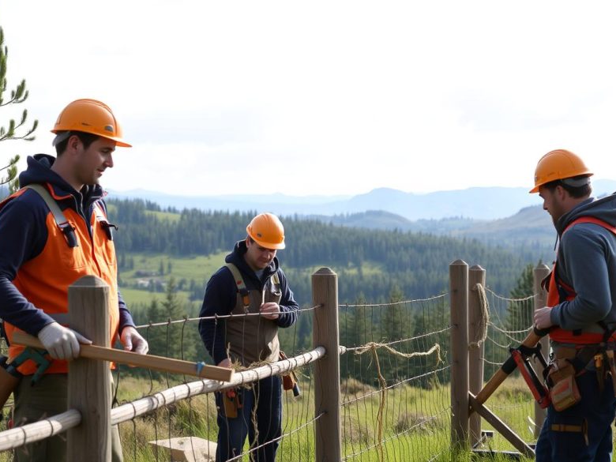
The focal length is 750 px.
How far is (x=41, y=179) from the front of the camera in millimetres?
3280

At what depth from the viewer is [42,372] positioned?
2998mm

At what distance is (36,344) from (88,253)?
62 cm

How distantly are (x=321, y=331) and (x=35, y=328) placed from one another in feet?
7.18

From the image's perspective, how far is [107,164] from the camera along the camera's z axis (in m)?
3.46

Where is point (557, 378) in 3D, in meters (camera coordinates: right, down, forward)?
(1.38, 0.81, 4.11)

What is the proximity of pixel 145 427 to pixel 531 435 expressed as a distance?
14.1 feet

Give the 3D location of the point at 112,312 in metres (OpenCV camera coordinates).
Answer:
(-0.89, 0.37, 3.39)

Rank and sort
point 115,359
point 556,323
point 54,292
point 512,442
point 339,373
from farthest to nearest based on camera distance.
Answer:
point 512,442 → point 339,373 → point 556,323 → point 54,292 → point 115,359

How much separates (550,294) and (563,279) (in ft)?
0.61

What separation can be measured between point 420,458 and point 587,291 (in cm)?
298

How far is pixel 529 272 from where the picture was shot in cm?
5256

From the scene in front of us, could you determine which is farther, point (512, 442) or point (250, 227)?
point (512, 442)

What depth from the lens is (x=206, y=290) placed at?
17.0 feet

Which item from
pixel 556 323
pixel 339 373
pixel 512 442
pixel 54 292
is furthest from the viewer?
pixel 512 442

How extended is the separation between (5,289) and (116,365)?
2.11ft

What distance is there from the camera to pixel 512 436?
21.2 feet

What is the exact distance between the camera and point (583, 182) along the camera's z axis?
428 cm

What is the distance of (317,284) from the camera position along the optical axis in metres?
4.66

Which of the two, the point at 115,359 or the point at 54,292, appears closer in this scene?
the point at 115,359

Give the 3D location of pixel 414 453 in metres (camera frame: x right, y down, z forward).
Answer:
(0.92, 1.94, 6.49)

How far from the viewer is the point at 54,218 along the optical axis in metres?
3.22

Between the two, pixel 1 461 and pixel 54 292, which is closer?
pixel 54 292
